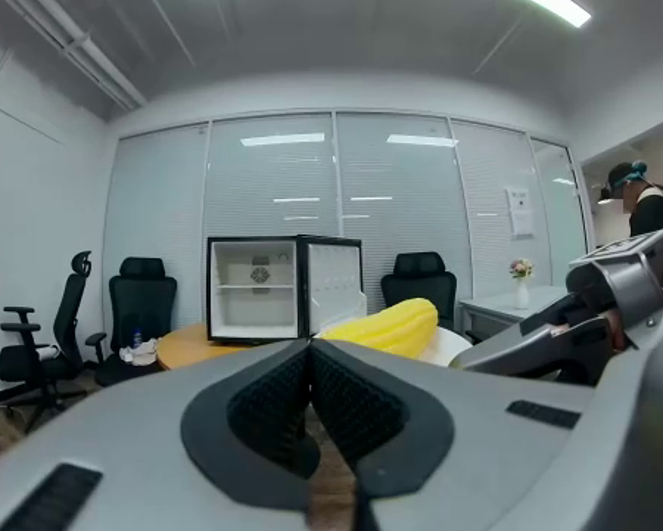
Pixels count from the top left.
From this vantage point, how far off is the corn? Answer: Maybe 0.6 feet.
